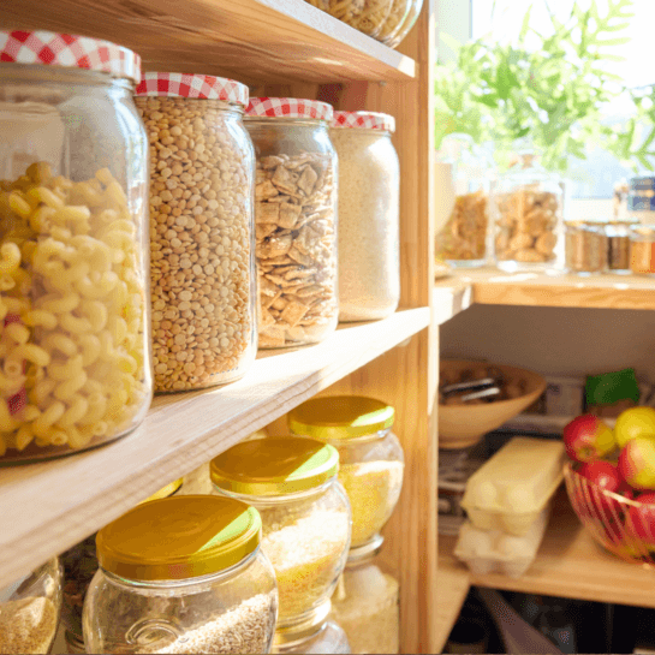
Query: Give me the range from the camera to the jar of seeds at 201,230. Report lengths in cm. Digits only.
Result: 79
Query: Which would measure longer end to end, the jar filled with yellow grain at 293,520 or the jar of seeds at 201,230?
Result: jar of seeds
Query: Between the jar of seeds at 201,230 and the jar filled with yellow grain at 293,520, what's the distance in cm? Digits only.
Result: 30
